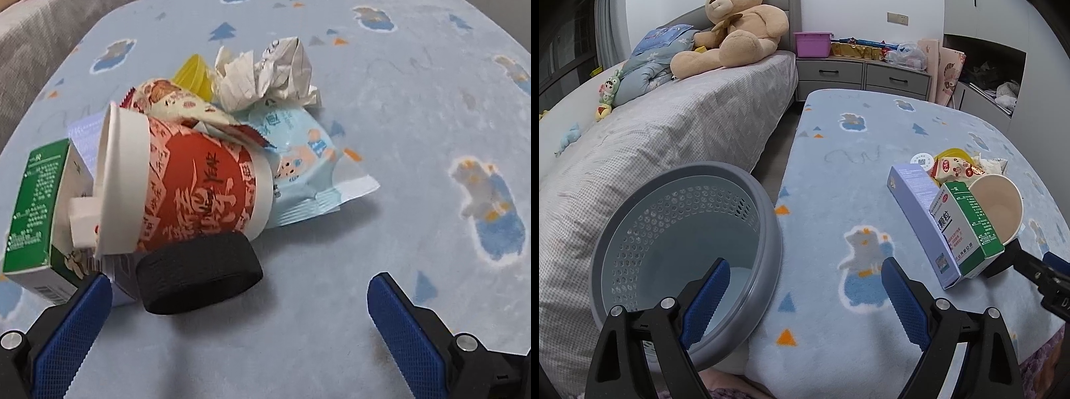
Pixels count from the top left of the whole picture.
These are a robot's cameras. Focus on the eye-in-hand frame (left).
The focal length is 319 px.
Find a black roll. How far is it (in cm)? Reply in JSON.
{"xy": [200, 274], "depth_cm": 12.5}
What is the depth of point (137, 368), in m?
0.141
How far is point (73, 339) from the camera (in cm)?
7.9
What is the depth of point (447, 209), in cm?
17.3
